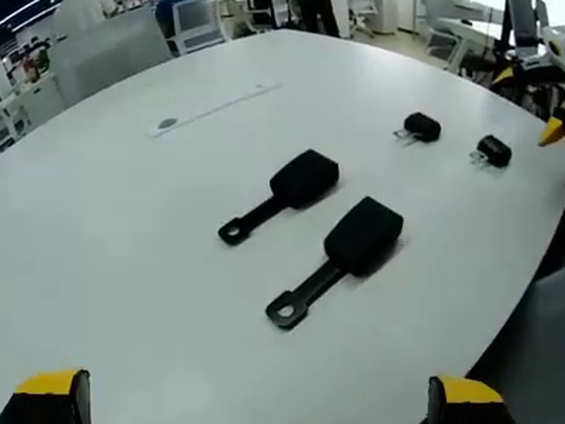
Estimate the real-world distance between point (x=498, y=231) and point (x=161, y=264).
A. 0.62m B. 0.98m C. 0.39m
=> C
Depth of point (x=401, y=389) from the viewer?
A. 0.19m B. 0.42m C. 0.89m D. 0.09m
=> A
Can you tell how far point (x=340, y=271) is from the camera?
A. 0.27m B. 0.48m
=> A
does point (x=323, y=92) sit closer to the lens than point (x=498, y=231) does
A. Yes B. No
=> B
